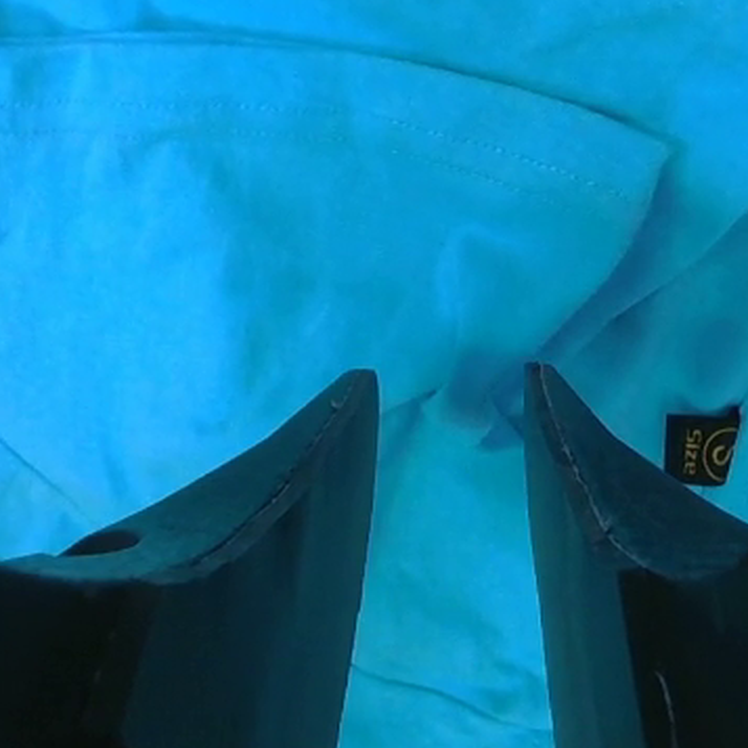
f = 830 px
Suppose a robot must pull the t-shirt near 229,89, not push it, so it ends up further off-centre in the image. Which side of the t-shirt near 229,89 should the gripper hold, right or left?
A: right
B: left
B: left
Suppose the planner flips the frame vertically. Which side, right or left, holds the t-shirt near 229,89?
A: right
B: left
B: left
